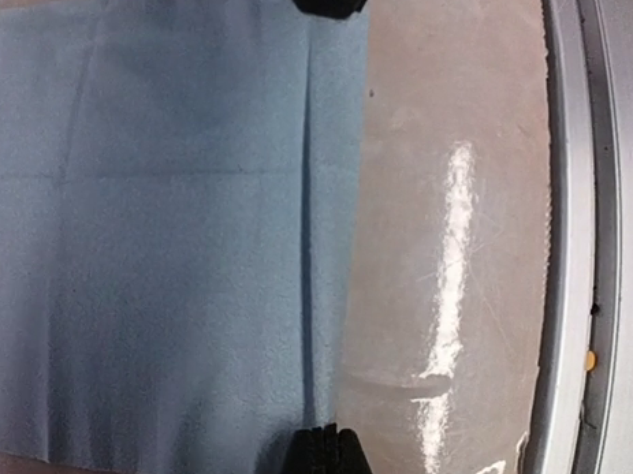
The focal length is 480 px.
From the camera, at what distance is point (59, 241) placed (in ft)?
0.369

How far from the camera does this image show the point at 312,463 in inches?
3.20

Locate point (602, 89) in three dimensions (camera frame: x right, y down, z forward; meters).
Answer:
(0.087, -0.044, 0.125)

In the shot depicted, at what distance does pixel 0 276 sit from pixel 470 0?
157mm

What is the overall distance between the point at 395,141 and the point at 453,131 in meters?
0.016

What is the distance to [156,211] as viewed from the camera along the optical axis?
0.372 ft

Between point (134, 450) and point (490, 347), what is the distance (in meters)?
0.089

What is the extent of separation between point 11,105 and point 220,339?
3.64 inches

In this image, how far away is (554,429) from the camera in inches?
4.18

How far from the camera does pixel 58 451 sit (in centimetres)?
10.3

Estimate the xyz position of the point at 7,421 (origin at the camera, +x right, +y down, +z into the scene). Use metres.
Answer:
(-0.081, 0.050, 0.103)

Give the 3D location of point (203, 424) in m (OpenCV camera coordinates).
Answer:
(-0.026, 0.044, 0.105)

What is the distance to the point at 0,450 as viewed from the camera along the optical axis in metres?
0.102

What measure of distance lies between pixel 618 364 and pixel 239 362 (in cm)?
9.8

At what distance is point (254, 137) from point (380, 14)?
0.173 feet

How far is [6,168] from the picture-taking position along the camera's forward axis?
0.116 metres

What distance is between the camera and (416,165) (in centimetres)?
11.9

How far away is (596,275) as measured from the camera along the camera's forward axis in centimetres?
11.5
